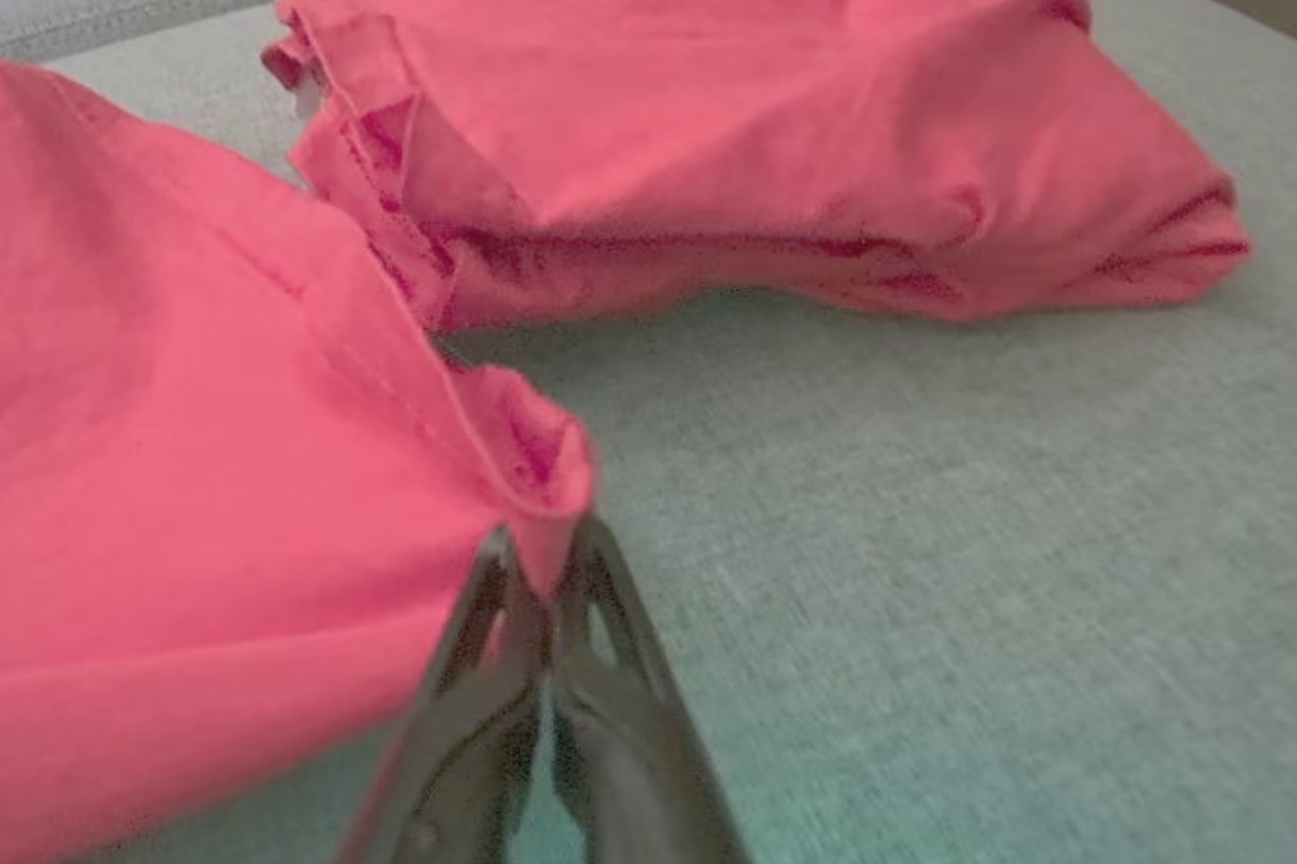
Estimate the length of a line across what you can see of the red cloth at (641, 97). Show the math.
True span ≈ 15.4 cm
Endpoints: (323, 102), (1139, 90)
Span in pixels = √((1139 - 323)² + (102 - 90)²) = 816 px
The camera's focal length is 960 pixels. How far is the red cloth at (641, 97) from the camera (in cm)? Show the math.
Depth = focal length · true span / span in pixels = 960 · 15.4 / 816 = 18.1 cm
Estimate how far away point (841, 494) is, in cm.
16.0
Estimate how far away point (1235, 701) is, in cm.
13.3
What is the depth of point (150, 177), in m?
0.183
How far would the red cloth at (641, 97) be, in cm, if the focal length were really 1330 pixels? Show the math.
Depth = focal length · true span / span in pixels = 1330 · 15.4 / 816 = 25.1 cm
